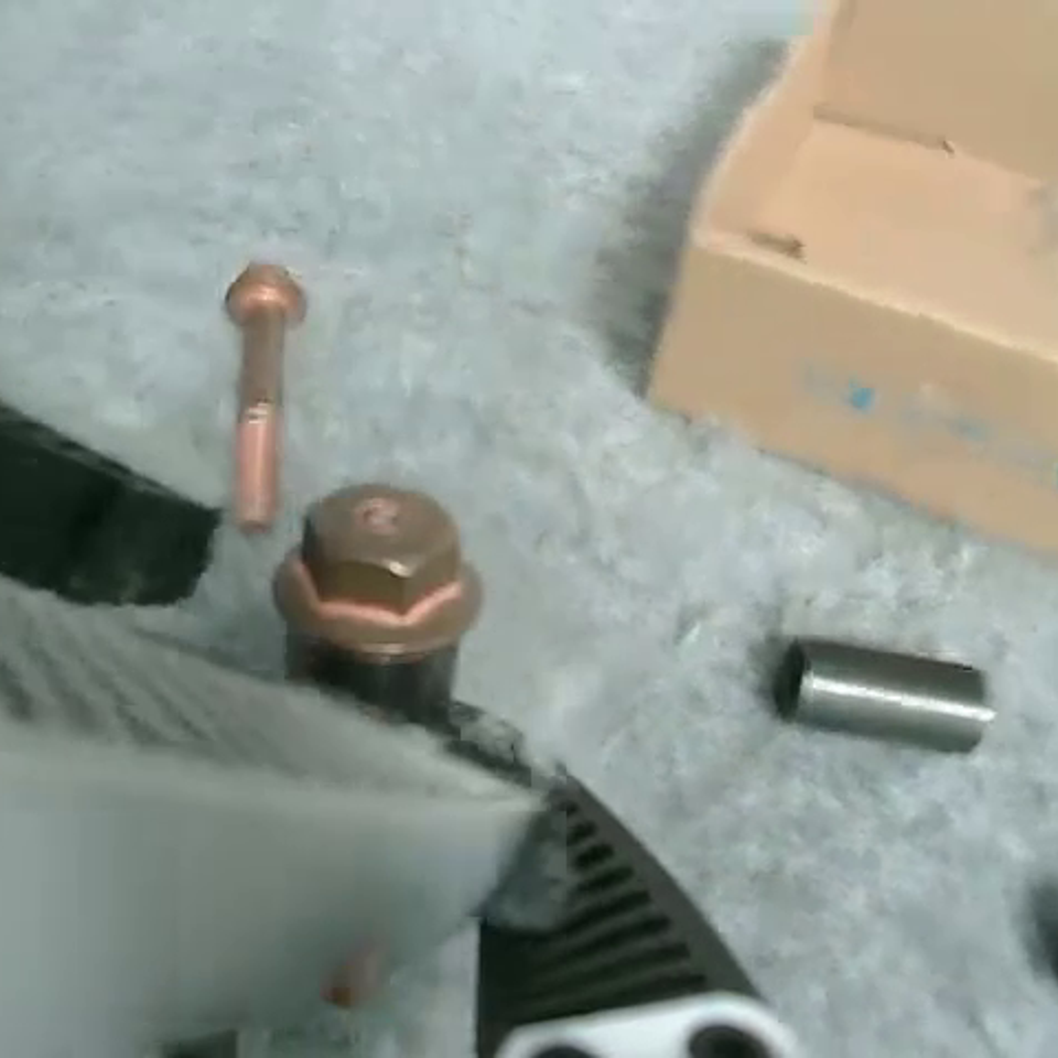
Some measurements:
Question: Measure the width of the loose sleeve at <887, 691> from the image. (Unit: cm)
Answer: 1.7 cm

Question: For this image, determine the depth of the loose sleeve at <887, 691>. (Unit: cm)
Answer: 18.9 cm

